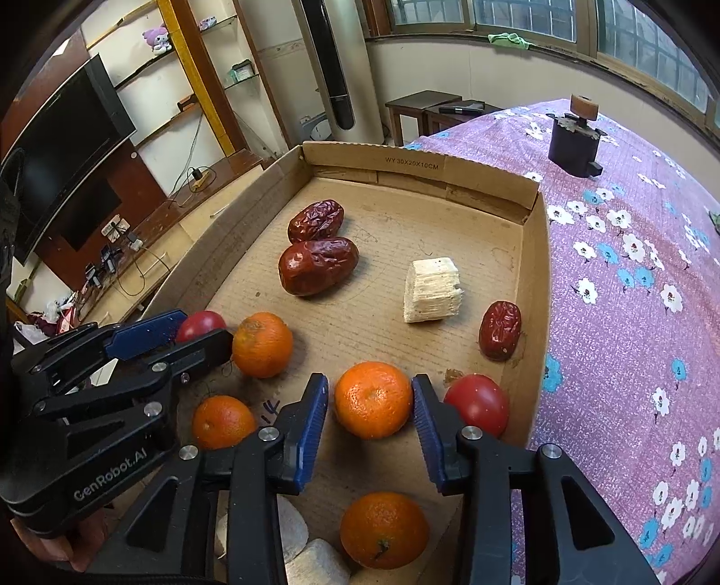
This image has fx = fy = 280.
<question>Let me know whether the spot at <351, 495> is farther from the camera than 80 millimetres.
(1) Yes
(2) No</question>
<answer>(1) Yes</answer>
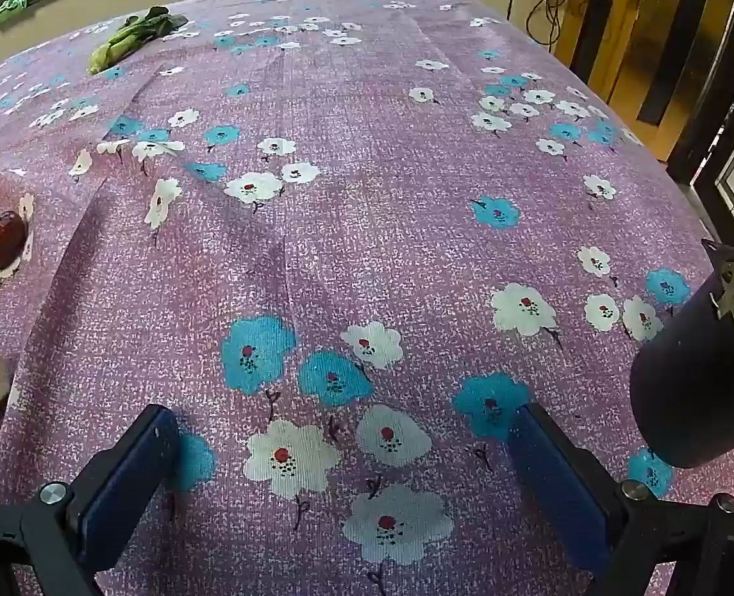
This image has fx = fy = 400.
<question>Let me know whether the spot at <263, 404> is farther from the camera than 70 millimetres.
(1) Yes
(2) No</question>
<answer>(1) Yes</answer>
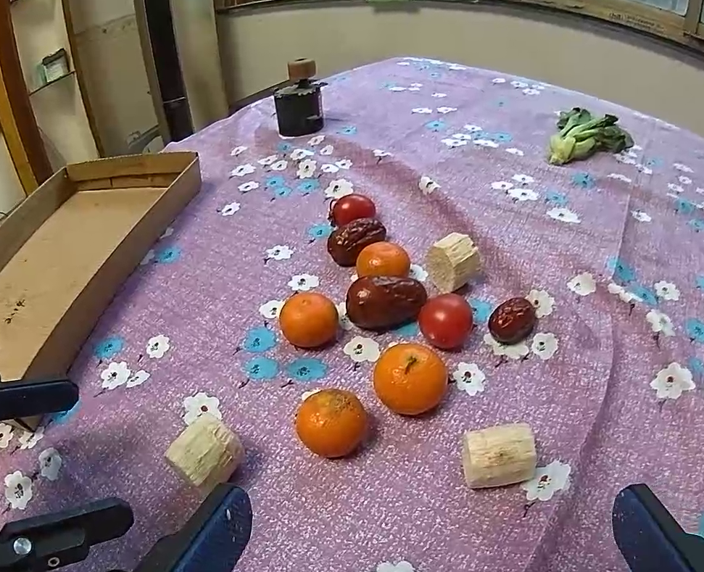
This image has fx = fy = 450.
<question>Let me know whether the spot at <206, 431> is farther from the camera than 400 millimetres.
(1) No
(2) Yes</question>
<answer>(1) No</answer>
